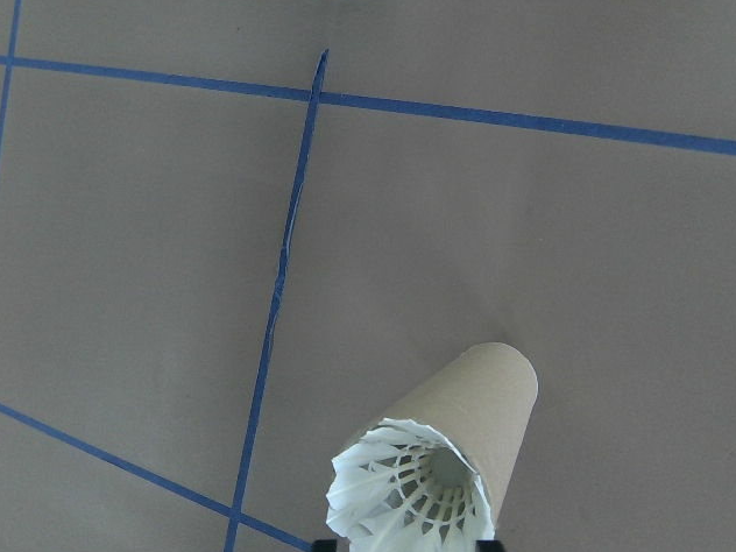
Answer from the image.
Query: How far is the spot at (665, 275) away from the spot at (263, 112)?
(1) 24.1 cm
(2) 35.6 cm
(3) 52.4 cm
Result: (2)
Query: Seen from the camera, which is farther off, the spot at (639, 20) or the spot at (263, 373)?
(1) the spot at (639, 20)
(2) the spot at (263, 373)
Result: (2)
Query: Seen from the camera, which is farther off, the spot at (341, 443) or the spot at (143, 460)?
(1) the spot at (341, 443)
(2) the spot at (143, 460)
Result: (2)
Query: Say the depth of the spot at (665, 275).
(1) 124.0 cm
(2) 69.0 cm
(3) 38.4 cm
Result: (3)
